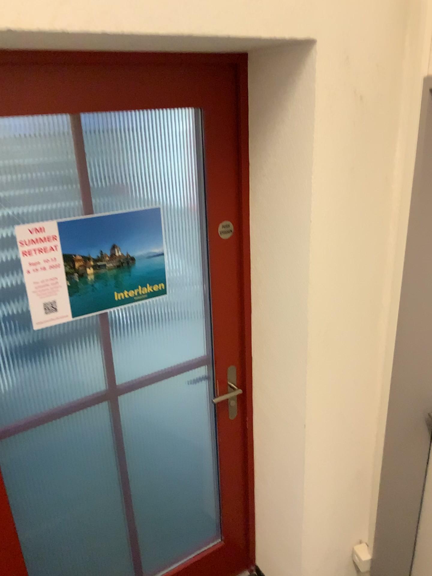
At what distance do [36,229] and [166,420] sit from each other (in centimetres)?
83

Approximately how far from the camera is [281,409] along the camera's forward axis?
5.42 ft

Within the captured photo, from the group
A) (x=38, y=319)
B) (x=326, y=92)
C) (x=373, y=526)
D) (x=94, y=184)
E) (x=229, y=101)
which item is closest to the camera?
(x=326, y=92)

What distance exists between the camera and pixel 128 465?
65.6 inches

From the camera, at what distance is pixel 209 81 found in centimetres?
140

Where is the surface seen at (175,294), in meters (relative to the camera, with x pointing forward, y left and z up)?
(1.80, 0.15, -0.05)

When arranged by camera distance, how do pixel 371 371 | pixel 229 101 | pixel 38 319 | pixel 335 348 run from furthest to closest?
pixel 371 371 > pixel 335 348 > pixel 229 101 > pixel 38 319

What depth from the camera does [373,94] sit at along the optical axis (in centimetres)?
131

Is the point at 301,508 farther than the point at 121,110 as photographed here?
Yes

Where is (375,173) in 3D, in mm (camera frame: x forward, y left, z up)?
(1413, -474, 320)

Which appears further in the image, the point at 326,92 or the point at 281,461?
the point at 281,461

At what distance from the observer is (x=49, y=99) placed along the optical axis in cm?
117

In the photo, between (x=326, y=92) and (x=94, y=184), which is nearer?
(x=326, y=92)

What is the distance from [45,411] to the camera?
58.6 inches

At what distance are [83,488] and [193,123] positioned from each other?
123 cm

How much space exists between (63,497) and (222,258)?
3.08 ft

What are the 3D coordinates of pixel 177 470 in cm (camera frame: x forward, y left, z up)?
(181, 14, -71)

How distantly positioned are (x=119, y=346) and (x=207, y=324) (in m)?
1.29

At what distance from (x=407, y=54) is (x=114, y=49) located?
0.81 m

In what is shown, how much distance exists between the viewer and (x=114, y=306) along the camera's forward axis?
4.86 ft

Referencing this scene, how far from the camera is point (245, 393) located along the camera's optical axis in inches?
72.4

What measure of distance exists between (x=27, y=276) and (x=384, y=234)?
3.51ft

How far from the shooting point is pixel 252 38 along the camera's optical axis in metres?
1.06
